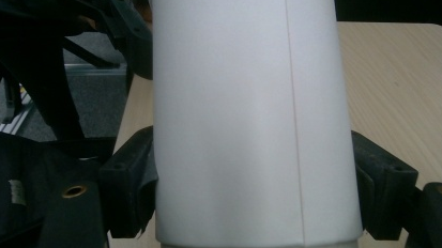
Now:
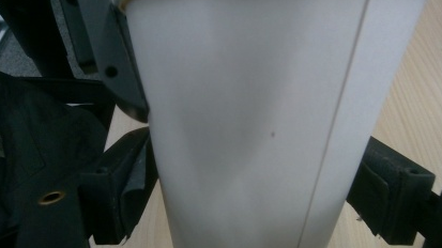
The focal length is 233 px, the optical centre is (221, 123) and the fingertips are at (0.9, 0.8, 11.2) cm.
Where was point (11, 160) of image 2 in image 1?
[30, 209]
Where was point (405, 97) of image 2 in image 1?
[358, 110]
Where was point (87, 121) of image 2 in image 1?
[95, 169]
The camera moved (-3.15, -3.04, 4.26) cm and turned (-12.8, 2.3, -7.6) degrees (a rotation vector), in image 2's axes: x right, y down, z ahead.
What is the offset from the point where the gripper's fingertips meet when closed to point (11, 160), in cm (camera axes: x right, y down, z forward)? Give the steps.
Same point in image 1: (30, 209)
Lens distortion: small
Corrected for the turn = (30, 209) rotated by (12.8, -2.3, 7.6) degrees = (16, 130)
Parallax in y = 130 − 160 = -30 px
Pixels from centre = 130 − 123 = 7 px
Depth = (focal length × move down − pixels from centre × move ahead) / parallax = (233 × (-3.04) − 7 × 4.26) / (-30) = (-708.32 − 29.82) / (-30) = -738.14 / (-30) = 24.6 cm
Right of the camera ≈ -22.4 cm
Down from the camera ≈ 4.0 cm
From the fingertips = (right, down, depth) − fingertips = (-22.4, 4.0, 24.6) − (0.9, 0.8, 11.2) = (-23.3, 3.2, 13.4) cm
If I closed now, would that point be between the fingertips? no
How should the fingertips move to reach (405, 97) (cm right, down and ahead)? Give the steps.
Same point in image 1: (358, 110)
Lens distortion: small
Corrected for the turn = (358, 110) rotated by (12.8, -2.3, 7.6) degrees = (353, 75)
Parallax in x = 353 − 405 = -52 px
Pixels from centre = 353 − 221 = 132 px
Depth = (focal length × move right − pixels from centre × move ahead) / parallax = (233 × (-3.15) − 132 × 4.26) / (-52) = (-733.95 − 562.32) / (-52) = -1296.27 / (-52) = 24.9 cm
Right of the camera ≈ 19.8 cm
Down from the camera ≈ -2.8 cm
From the fingertips = (right, down, depth) − fingertips = (19.8, -2.8, 24.9) − (0.9, 0.8, 11.2) = (18.9, -3.6, 13.7) cm
If I closed now, would that point be between the fingertips? no
